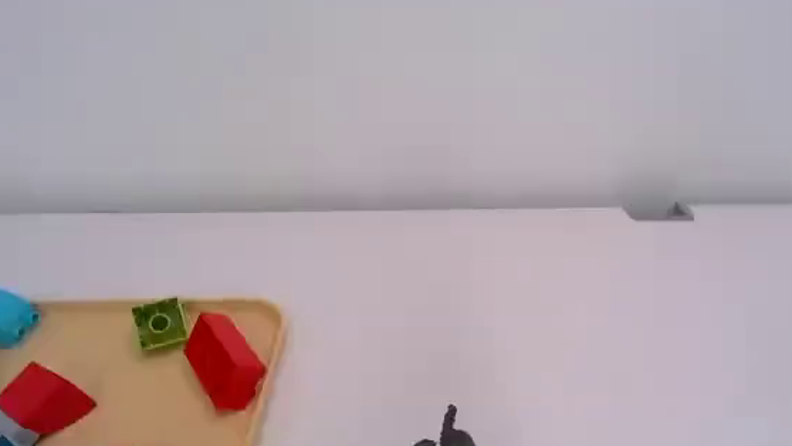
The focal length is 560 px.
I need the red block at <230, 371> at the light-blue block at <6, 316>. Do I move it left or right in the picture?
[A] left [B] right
[A] left
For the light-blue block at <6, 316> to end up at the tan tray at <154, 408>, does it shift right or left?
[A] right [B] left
[A] right
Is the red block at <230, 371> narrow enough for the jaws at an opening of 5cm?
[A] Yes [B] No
[A] Yes
